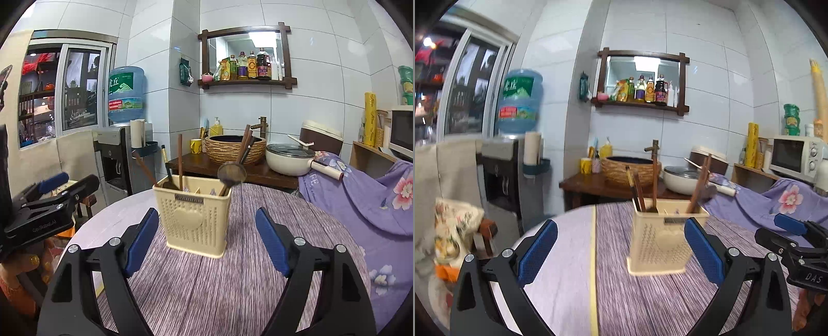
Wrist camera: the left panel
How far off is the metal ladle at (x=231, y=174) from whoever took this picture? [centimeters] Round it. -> Somewhere near 27 centimeters.
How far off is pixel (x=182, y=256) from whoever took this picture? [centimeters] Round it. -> Somewhere near 30 centimeters.
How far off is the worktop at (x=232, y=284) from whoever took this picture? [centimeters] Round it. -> Somewhere near 23 centimeters.
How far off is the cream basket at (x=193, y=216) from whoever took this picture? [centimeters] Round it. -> Somewhere near 27 centimeters.
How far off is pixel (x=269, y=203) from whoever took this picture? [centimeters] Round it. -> Somewhere near 51 centimeters.
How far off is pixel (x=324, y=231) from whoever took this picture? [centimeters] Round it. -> Somewhere near 32 centimeters.
